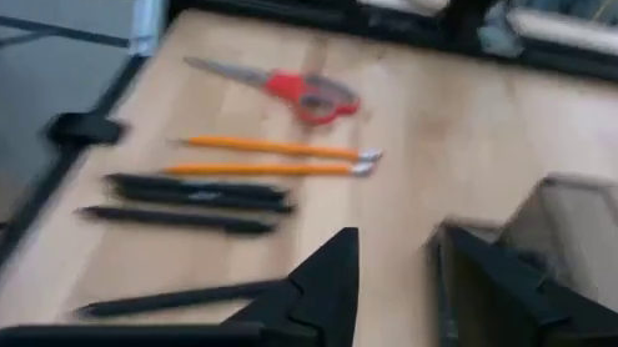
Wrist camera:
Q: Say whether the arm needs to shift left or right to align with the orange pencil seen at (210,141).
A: left
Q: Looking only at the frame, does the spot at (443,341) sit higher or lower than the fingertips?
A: lower
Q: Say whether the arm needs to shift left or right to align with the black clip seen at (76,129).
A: left
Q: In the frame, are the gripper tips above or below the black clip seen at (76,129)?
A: below
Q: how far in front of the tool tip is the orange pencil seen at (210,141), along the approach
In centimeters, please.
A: approximately 24.9 centimeters
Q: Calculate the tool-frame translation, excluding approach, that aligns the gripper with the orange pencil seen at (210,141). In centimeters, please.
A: left: 14.4 centimeters, down: 4.3 centimeters
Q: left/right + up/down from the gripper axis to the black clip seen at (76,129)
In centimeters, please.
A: left: 24.8 centimeters, down: 2.6 centimeters
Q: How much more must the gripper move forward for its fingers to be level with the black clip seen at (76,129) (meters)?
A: approximately 0.229 meters
